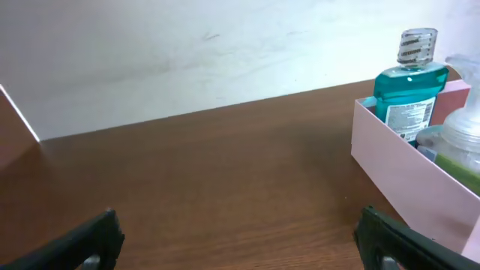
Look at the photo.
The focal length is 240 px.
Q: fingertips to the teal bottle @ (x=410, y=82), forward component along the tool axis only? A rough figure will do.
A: 8 in
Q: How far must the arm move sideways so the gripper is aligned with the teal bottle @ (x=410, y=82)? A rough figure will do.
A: Right by 8 in
